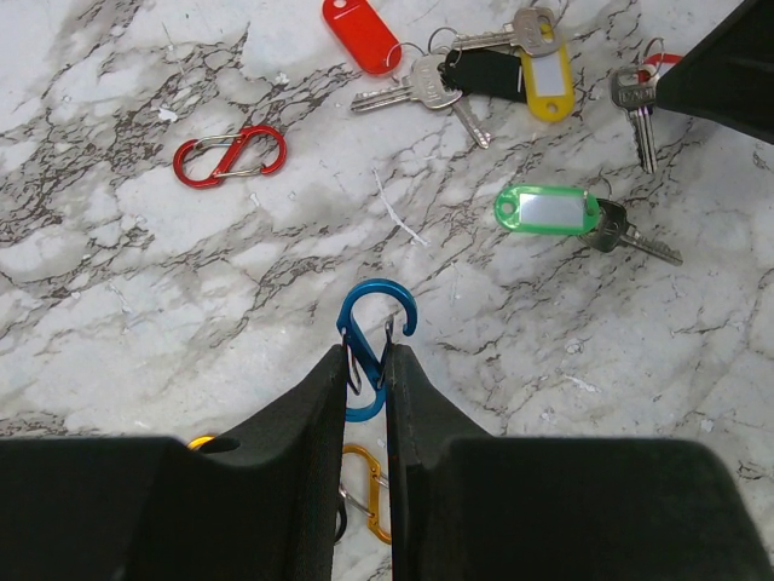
Question: After the wrist spins the camera 360 degrees about its viewing axis, where does the red clip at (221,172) appear, right or left?
Answer: Left

Question: If the red tag at (353,21) and the red clip were packed into a tray keeping their left-to-right order from the photo, which end would the red clip go in, left or right?
Answer: Left

Question: If you sort the green-tagged key at (525,208) and the red tag at (353,21) by x ascending, which is at index 0, the green-tagged key at (525,208) or the red tag at (353,21)?
Answer: The red tag

Question: If the camera pans right, does the green-tagged key at (525,208) leave the frame earlier or later than whatever is at the centre right now?
Answer: Later

